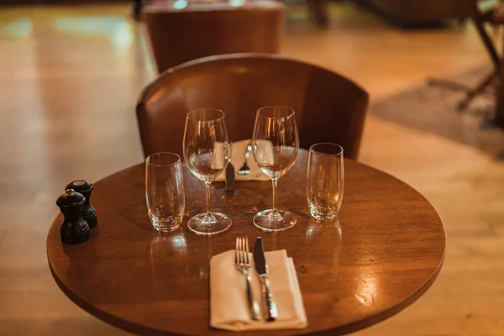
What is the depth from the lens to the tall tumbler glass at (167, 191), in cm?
118.0
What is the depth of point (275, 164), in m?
1.244
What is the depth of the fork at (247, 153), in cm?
145.4
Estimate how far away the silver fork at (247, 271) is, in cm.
107.6
